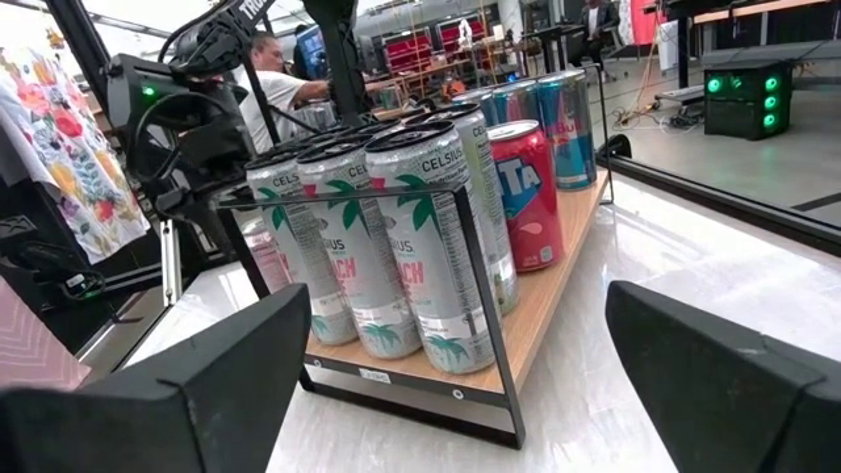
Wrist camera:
Aligning the TCP with the red can located at 521,151 requires a shift to the right.
With respect to the gripper tips, the lateral displacement of the silver can located at 272,179 is 0.114 m to the left.
Along the tool axis, the red can located at 521,151 sits beyond the tool tip by 0.240 m.
Counting only the direction the gripper points, the silver can located at 272,179 is ahead of the jaw tips by 0.191 m.
